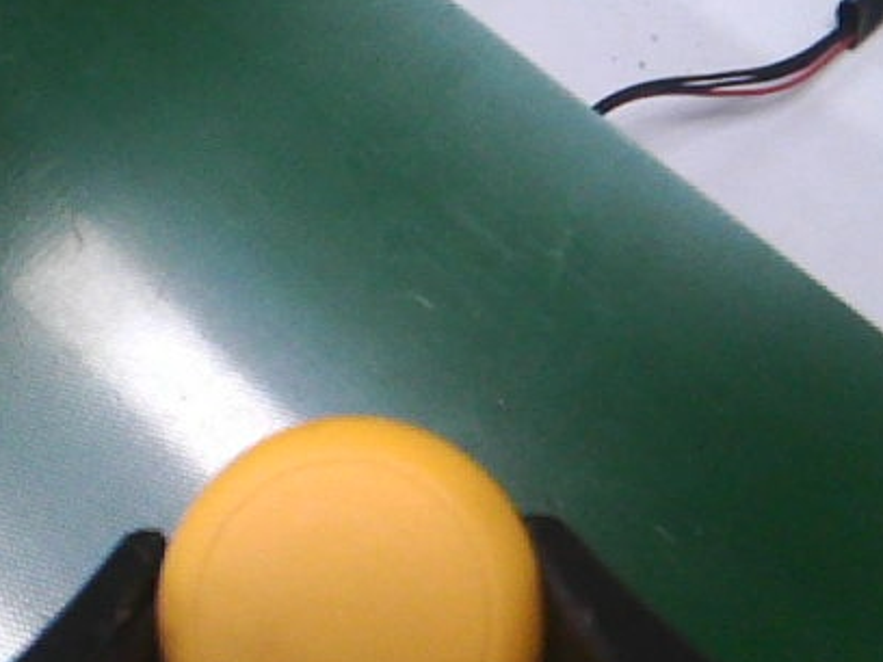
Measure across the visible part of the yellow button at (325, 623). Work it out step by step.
Actual size ≈ 3.5 cm
Endpoints: (161, 623), (539, 623)
Size in pixels = 539 - 161 = 378 px
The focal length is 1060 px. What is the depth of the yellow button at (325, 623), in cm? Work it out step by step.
Depth = focal length × actual size / size in pixels = 1060 × 3.5 / 378 = 9.8 cm
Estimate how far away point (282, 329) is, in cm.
19.2
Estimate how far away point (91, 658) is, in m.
0.086
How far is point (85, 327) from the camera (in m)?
0.194
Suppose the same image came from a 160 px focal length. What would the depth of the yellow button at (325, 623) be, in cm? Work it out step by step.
Depth = focal length × actual size / size in pixels = 160 × 3.5 / 378 = 1.5 cm
